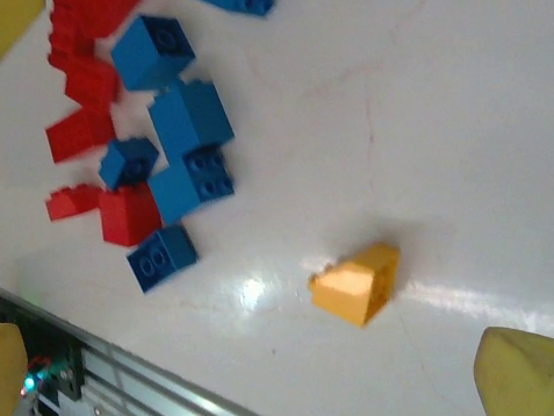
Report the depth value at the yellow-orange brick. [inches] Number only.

8

